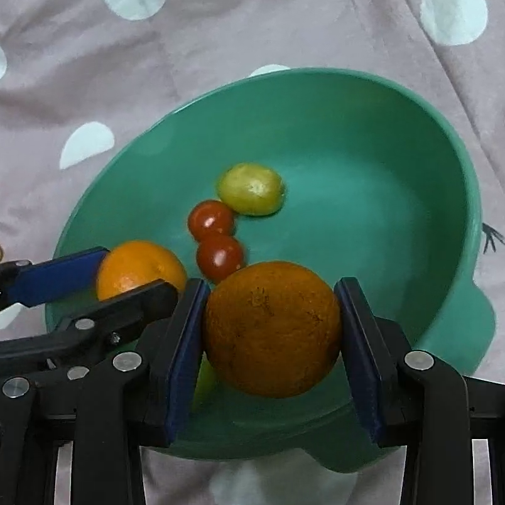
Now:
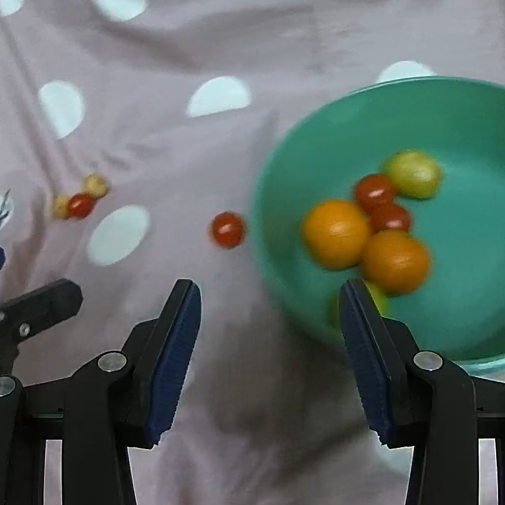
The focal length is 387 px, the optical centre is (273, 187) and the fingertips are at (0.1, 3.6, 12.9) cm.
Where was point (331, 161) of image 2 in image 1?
[158, 196]
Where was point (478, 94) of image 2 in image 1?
[307, 86]
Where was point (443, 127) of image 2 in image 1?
[280, 130]
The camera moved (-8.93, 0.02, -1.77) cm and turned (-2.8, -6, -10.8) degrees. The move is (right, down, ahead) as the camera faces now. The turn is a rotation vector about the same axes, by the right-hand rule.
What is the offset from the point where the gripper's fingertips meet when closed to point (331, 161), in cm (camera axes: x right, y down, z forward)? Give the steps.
Match in image 1: (158, 196)
Lens distortion: small
With the camera's turn undone = (158, 196) rotated by (2.8, 6, 10.8) degrees = (203, 160)
Disparity in x = 203 − 331 = -128 px
Pixels from centre = 203 − 273 = -70 px
Depth = (focal length × move right − pixels from centre × move ahead) ÷ disparity = (387 × (-8.93) − (-70) × (-1.77)) ÷ (-128) = (-3455.91 − 123.9) ÷ (-128) = -3579.81 ÷ (-128) = 28.0 cm
Right of the camera = (x − centre x) × depth ÷ focal length = (331 − 273) × 28.0 ÷ 387 = 4.2 cm
Down from the camera = (y − centre y) × depth ÷ focal length = (161 − 187) × 28.0 ÷ 387 = -1.9 cm
From the fingertips = (right, down, depth) − fingertips = (4.2, -1.9, 28.0) − (0.1, 3.6, 12.9) = (4.1, -5.5, 15.1) cm
Between the fingers? no
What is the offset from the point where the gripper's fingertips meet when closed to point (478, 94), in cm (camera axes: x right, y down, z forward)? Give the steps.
Match in image 1: (307, 86)
Lens distortion: too large to triangulate
Depth ≈ 23.9 cm
Right of the camera ≈ 14.5 cm
Down from the camera ≈ -6.5 cm
From the fingertips = (right, down, depth) − fingertips = (14.5, -6.5, 23.9) − (0.1, 3.6, 12.9) = (14.4, -10.1, 11.0) cm
Between the fingers? no
